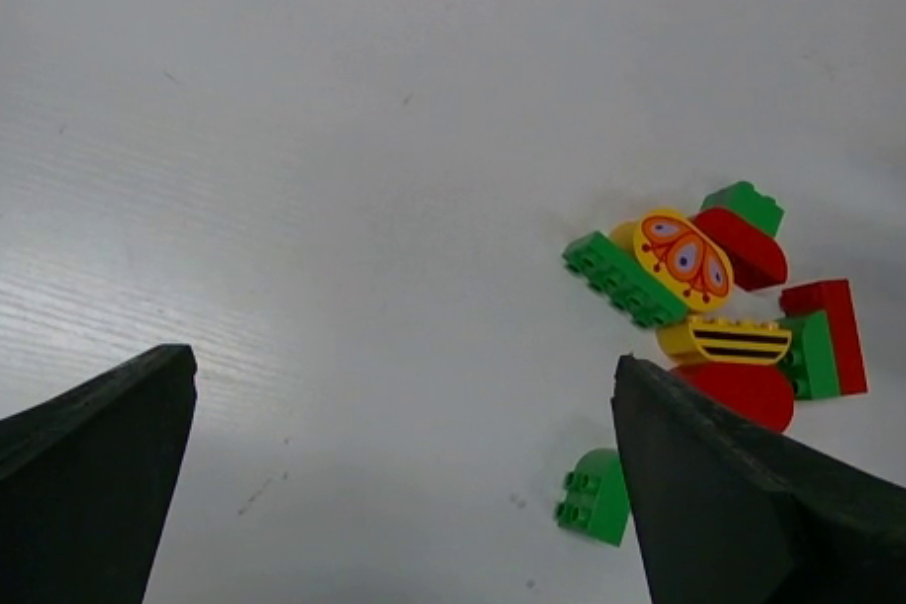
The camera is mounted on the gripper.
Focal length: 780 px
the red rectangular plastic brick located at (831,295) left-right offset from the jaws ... 22.4 centimeters to the right
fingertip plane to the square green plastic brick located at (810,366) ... 14.5 centimeters
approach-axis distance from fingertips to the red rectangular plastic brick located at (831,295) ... 18.2 centimeters
